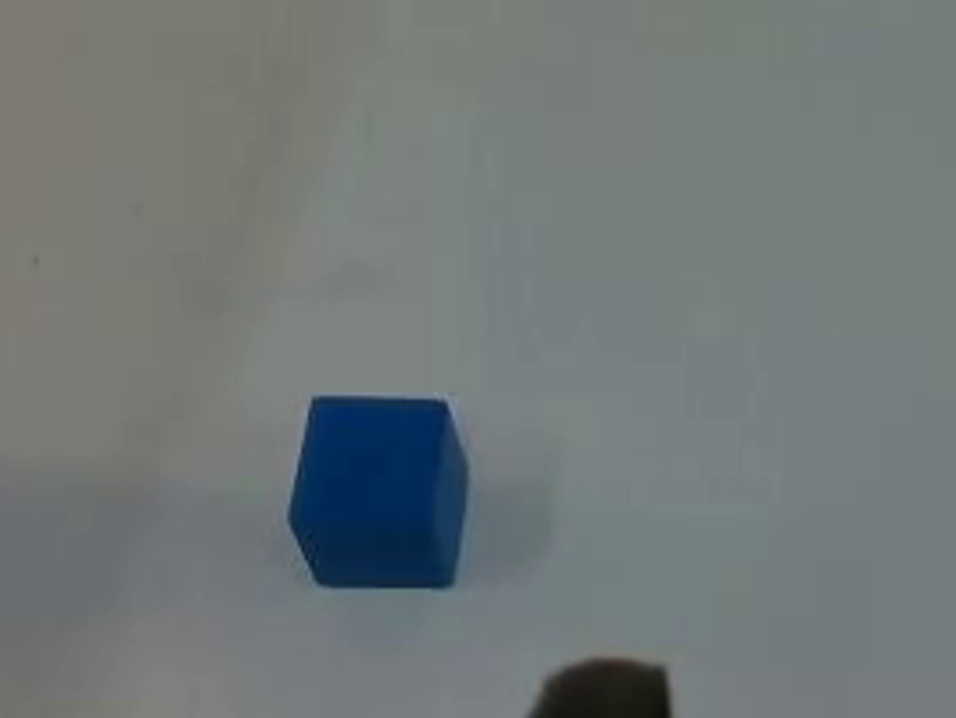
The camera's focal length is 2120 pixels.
The distance between the lens and the small blue block is 35.9 cm.
The estimated width of the small blue block is 3.2 cm.
